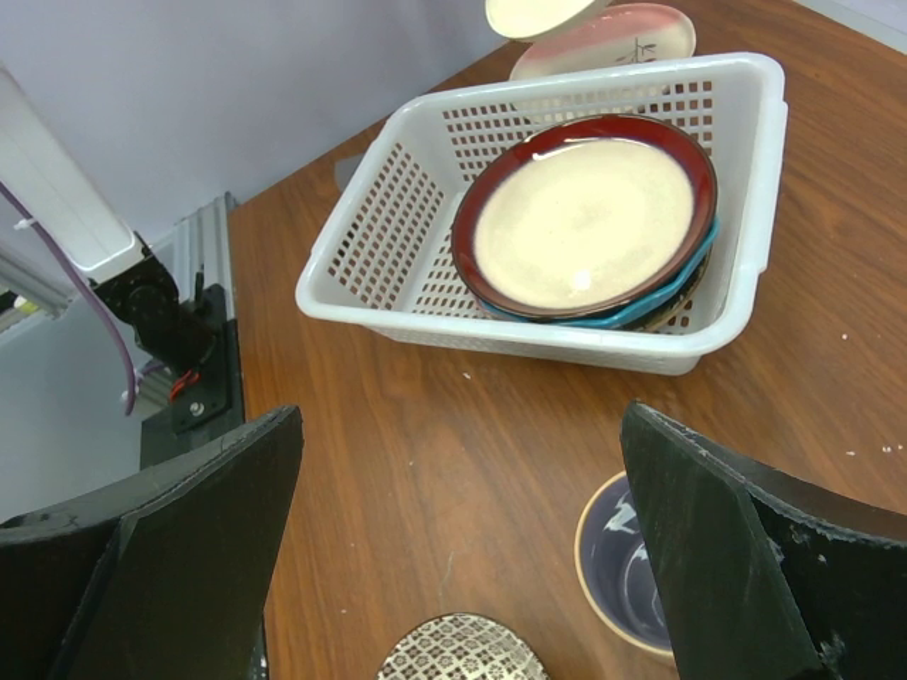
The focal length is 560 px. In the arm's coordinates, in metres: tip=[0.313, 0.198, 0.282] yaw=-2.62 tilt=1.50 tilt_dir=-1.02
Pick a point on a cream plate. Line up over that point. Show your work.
Cream plate: at (458, 645)
Spot straight below the gripper: (576, 556)
Offset right in the picture ≈ -0.080 m
Offset up in the picture ≈ -0.028 m
Picture right, in the arm's axes = (cos(yaw), sin(yaw)) = (cos(-2.62), sin(-2.62)) = (-0.867, -0.498)
Picture up, in the arm's axes = (-sin(yaw), cos(yaw)) = (0.498, -0.867)
Move = offset right × picture right + offset up × picture up = -0.080 × (-0.867, -0.498) + (-0.028) × (0.498, -0.867) = (0.055, 0.064) m
New position = tip + move = (0.313, 0.198) + (0.055, 0.064) = (0.368, 0.262) m
Distance to move = √(0.055² + 0.064²) = 0.084 m
Lined up before the move (within 0.02 m)? 0.084 ≥ 0.02, so no
